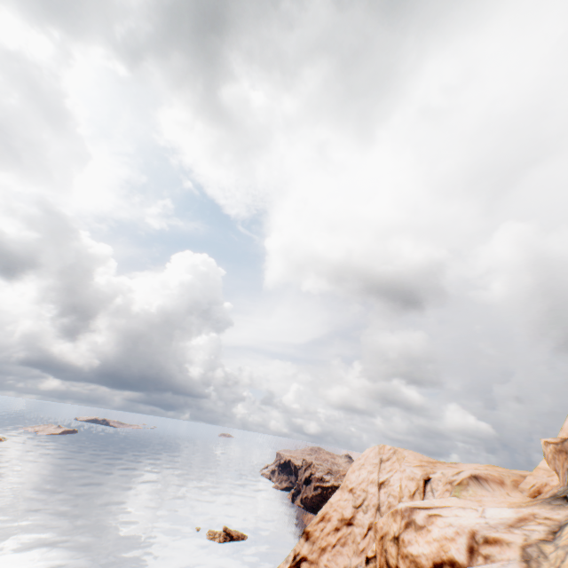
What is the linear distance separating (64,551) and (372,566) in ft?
211

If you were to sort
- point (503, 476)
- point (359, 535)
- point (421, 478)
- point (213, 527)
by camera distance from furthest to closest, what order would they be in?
point (213, 527), point (359, 535), point (421, 478), point (503, 476)

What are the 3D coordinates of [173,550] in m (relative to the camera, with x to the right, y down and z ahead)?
(-24.09, 58.13, 61.91)

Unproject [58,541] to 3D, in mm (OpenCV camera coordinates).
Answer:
(-46426, 52994, 58375)

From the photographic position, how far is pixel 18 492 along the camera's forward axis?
79375mm

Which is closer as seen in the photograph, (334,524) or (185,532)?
(334,524)

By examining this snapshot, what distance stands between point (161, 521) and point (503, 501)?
270 ft

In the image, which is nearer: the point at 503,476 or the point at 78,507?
the point at 503,476

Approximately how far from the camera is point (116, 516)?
244 feet

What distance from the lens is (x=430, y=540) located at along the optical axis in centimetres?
1773

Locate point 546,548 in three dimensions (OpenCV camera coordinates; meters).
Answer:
(12.75, 12.88, 13.81)

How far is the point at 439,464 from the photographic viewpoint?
1734 inches

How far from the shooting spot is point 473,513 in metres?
17.6

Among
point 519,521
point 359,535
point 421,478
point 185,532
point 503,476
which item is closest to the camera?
point 519,521

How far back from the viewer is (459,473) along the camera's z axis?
117 ft

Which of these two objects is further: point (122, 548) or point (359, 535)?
point (122, 548)

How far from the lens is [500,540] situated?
1508 centimetres

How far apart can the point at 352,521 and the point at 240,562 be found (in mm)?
31145

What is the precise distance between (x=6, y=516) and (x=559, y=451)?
105 metres

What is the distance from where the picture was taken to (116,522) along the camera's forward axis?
7081cm

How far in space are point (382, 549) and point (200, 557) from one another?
61.3 m

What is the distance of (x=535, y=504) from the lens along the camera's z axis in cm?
2588

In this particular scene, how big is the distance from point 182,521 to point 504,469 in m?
80.2
